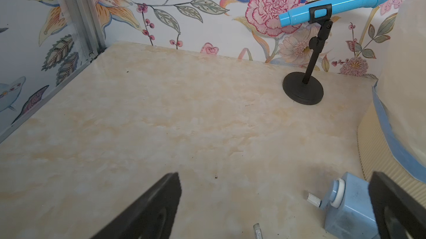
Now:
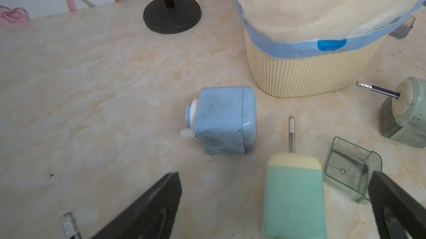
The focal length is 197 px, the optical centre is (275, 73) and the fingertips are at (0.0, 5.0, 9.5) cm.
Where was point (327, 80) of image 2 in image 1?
out of view
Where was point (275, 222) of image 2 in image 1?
out of view
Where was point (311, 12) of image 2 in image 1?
out of view
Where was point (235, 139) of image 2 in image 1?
[366, 233]
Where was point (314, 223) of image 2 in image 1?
out of view
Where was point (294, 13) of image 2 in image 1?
out of view
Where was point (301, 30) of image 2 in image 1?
out of view
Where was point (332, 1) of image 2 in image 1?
out of view
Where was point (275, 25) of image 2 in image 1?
out of view
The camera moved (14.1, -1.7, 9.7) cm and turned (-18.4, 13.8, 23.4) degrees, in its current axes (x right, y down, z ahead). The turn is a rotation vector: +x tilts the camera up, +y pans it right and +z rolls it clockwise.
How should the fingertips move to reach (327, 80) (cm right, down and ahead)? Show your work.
Match in image 1: out of view, so can't triangulate
Depth by eye ≈ 29.7 cm
Right of the camera = (x - centre x) · depth / focal length = (327 - 275) · 29.7 / 197 = 7.8 cm
Down from the camera = (y - centre y) · depth / focal length = (80 - 73) · 29.7 / 197 = 1.1 cm
Offset = (right, down, depth) - fingertips = (7.8, 1.1, 29.7) - (0.0, 5.0, 9.5) = (7.8, -3.9, 20.2) cm
Between the fingers? no
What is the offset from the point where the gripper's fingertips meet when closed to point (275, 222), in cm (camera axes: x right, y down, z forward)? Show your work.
Match in image 1: out of view, so can't triangulate
Depth by eye ≈ 15.5 cm
Right of the camera ≈ 0.0 cm
Down from the camera ≈ 11.0 cm
Offset = (right, down, depth) - fingertips = (0.0, 11.0, 15.5) - (0.0, 5.0, 9.5) = (0.0, 6.0, 6.0) cm
Between the fingers? no
